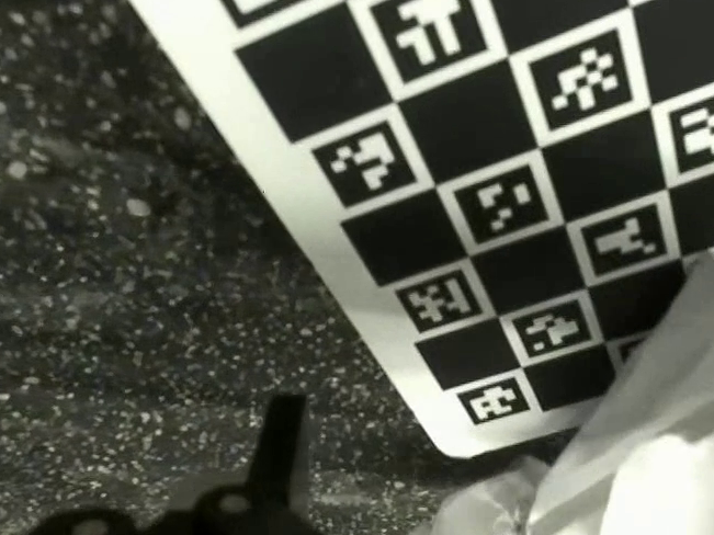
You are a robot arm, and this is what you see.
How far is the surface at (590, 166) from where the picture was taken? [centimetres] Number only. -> 14.7
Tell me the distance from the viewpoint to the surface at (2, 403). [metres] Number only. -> 0.215
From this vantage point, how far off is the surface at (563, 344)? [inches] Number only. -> 7.2
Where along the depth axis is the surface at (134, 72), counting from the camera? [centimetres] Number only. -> 14.4
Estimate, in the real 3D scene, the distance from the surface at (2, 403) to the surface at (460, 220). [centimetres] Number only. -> 13.7
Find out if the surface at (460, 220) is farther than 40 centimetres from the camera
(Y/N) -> N
